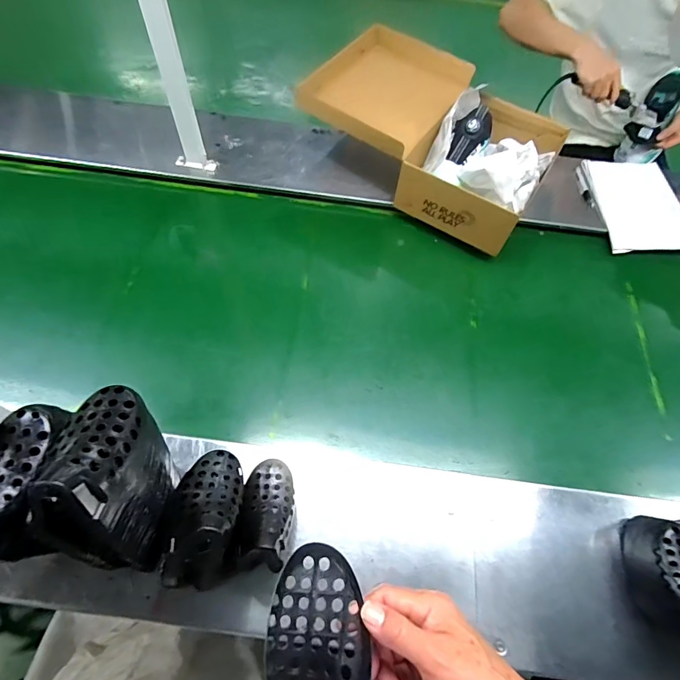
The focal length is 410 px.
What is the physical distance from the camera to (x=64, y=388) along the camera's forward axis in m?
0.678

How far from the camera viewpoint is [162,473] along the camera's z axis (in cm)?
46.3

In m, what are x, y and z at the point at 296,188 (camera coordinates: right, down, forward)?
(-0.098, -0.346, 0.927)

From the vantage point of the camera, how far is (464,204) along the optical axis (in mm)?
788

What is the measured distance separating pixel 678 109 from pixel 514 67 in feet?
2.804

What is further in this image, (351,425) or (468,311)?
(468,311)

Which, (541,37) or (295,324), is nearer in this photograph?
(295,324)

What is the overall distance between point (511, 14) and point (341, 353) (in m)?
1.011

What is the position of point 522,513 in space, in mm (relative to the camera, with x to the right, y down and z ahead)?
(270, 257, 604)

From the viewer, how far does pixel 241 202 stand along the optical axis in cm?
90.5

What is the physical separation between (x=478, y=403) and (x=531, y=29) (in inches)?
37.97

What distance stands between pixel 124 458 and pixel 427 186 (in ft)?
2.310

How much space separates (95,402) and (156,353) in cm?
34.4

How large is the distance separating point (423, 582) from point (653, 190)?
1012mm

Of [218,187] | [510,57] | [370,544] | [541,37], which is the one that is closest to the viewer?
[370,544]

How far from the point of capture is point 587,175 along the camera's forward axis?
965 mm

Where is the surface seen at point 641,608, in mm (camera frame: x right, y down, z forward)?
(405, 361, 547)

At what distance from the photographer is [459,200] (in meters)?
0.787

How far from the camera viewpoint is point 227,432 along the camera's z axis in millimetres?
659

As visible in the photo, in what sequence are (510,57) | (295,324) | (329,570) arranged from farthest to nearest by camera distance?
(510,57), (295,324), (329,570)

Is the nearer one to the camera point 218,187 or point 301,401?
point 301,401

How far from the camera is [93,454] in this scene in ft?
1.155

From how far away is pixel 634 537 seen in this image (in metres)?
0.580
